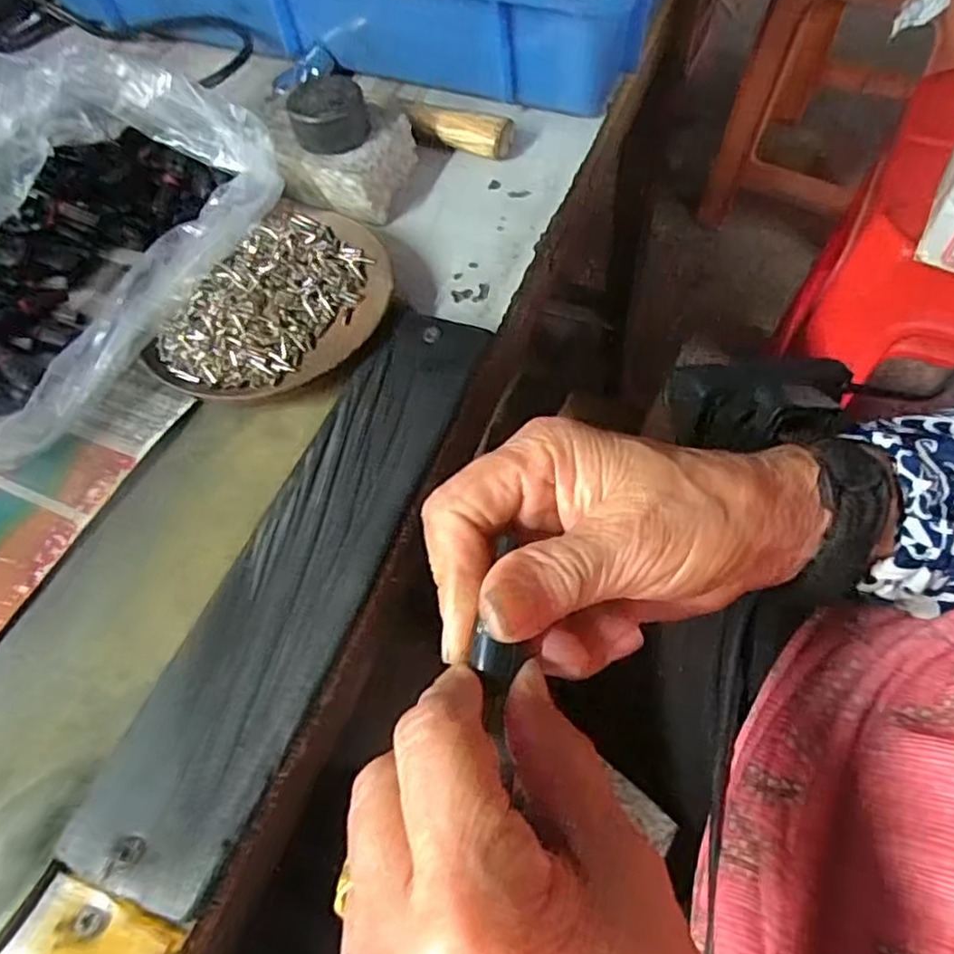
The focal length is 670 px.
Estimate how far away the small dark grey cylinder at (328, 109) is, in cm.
33.7
